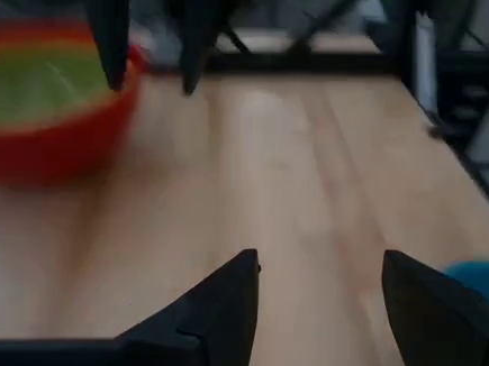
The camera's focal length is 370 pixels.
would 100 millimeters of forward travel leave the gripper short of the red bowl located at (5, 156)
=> yep
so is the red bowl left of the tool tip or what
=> yep
